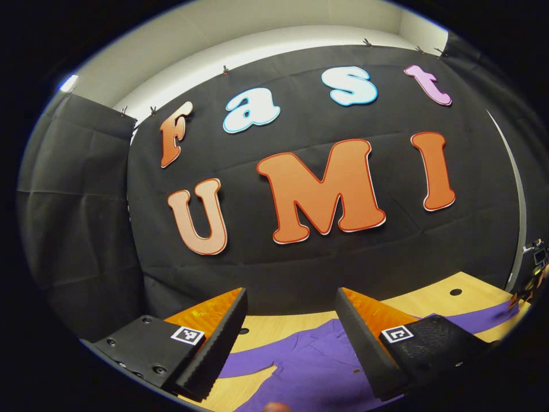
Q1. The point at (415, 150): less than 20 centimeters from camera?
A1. No

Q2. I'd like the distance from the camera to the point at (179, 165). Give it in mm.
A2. I'd estimate 504 millimeters.

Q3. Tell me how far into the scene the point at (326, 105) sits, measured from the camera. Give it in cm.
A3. 36.8 centimeters, roughly.

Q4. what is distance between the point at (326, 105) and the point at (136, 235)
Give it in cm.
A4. They're about 81.3 centimeters apart.

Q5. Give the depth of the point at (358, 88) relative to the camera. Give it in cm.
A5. Around 33.2 centimeters.

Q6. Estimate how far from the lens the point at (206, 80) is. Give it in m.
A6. About 0.474 meters.

